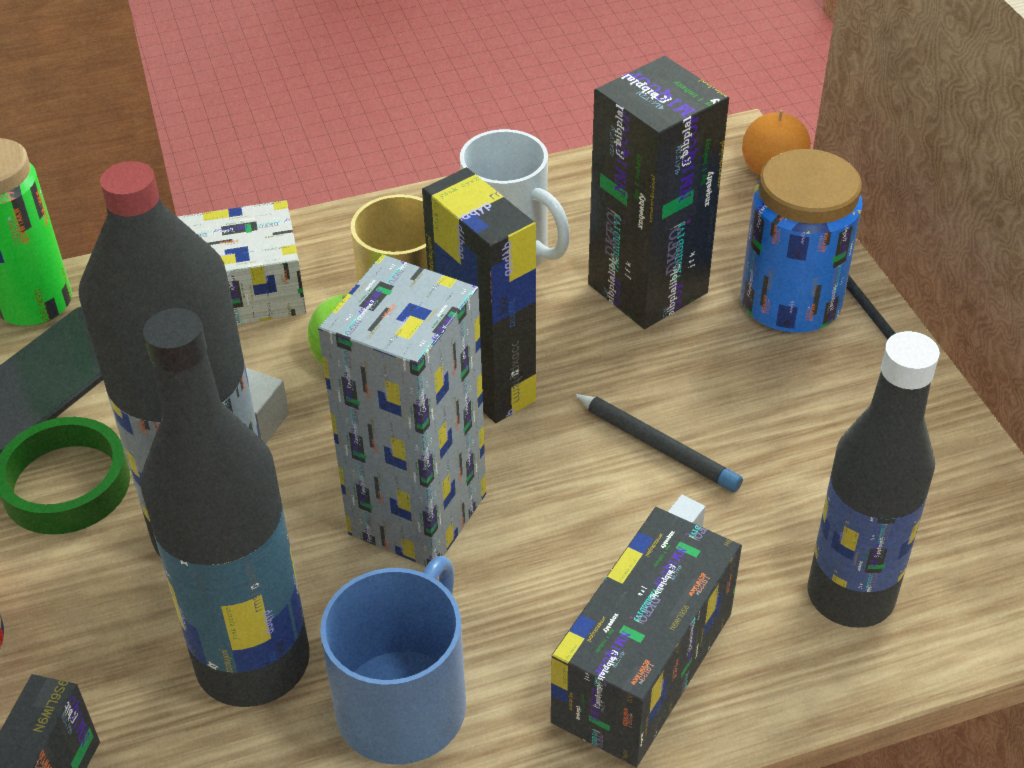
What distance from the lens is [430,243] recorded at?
42.57 inches

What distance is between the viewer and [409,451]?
3.143ft

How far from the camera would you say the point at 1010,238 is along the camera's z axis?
3.902 feet

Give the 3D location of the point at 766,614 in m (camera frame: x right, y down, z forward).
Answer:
(0.171, 0.155, 1.011)

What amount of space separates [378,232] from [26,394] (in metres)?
0.300

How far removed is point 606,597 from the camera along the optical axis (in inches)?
36.51

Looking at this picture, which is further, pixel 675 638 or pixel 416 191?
pixel 416 191

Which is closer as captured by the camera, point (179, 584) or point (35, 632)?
point (179, 584)

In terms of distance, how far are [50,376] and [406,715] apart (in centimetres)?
44.7

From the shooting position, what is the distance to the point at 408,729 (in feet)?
2.979

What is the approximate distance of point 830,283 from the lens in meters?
1.160

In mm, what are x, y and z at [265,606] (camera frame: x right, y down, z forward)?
(-148, 134, 902)

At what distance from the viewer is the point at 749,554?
1046 millimetres

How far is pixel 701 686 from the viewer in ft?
3.189

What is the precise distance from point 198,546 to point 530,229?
1.070 ft

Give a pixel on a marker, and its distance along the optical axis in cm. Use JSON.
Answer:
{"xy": [663, 443], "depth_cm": 110.3}

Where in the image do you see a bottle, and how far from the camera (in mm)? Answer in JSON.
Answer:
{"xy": [877, 492], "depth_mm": 904}

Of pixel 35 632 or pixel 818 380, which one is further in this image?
pixel 818 380

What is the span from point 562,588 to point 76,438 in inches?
15.08
